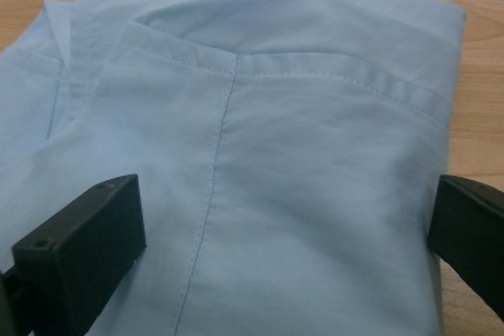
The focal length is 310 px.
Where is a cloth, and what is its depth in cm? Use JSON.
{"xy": [268, 101], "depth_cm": 10.3}
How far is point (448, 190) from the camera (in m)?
0.080
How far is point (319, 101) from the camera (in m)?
0.100
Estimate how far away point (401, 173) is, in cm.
9.1
